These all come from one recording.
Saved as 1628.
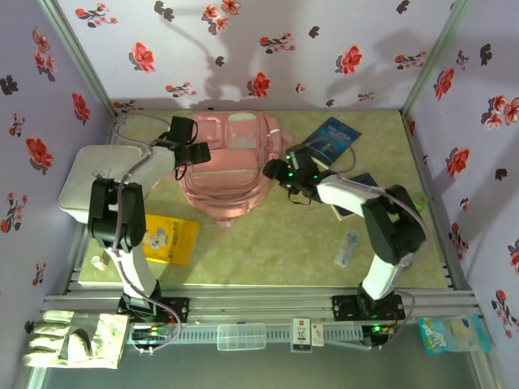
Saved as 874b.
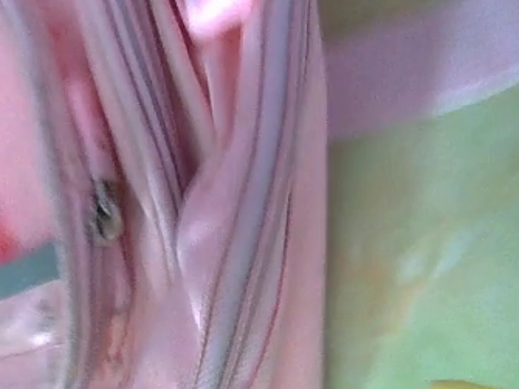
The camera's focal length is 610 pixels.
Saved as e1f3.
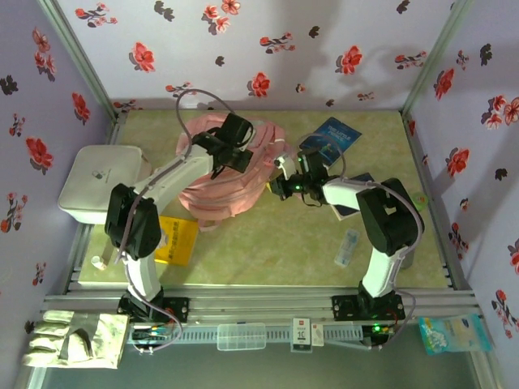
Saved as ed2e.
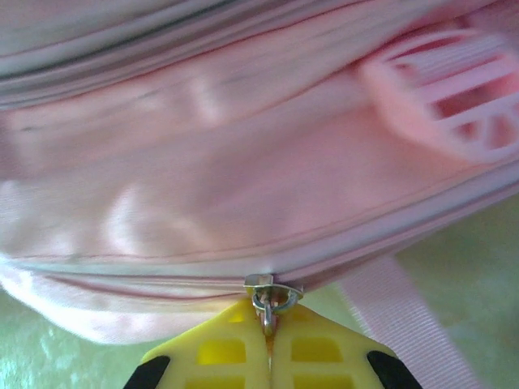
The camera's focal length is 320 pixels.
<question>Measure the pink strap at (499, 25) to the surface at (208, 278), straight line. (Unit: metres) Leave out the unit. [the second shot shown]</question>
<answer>0.092</answer>
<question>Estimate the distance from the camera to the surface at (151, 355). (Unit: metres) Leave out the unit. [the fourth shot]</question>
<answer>0.064</answer>
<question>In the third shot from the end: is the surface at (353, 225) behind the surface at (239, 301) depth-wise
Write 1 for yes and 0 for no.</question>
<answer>1</answer>
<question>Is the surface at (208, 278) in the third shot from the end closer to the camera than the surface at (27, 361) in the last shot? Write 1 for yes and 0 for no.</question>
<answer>1</answer>
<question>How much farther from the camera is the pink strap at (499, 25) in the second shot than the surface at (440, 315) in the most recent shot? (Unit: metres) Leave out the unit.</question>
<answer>0.020</answer>
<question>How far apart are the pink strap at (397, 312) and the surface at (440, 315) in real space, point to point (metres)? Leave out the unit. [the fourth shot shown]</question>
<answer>0.016</answer>
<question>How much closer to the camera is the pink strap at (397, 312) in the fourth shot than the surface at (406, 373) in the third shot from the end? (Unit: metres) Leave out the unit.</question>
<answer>0.026</answer>
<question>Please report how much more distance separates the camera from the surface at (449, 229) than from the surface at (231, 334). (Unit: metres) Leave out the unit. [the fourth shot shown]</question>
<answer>0.069</answer>
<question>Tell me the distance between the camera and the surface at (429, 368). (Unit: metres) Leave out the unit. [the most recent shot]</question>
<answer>0.124</answer>
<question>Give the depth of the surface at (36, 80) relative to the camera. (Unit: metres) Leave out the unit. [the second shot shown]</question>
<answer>0.154</answer>
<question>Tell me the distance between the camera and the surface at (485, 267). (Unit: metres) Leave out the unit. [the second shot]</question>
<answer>0.151</answer>
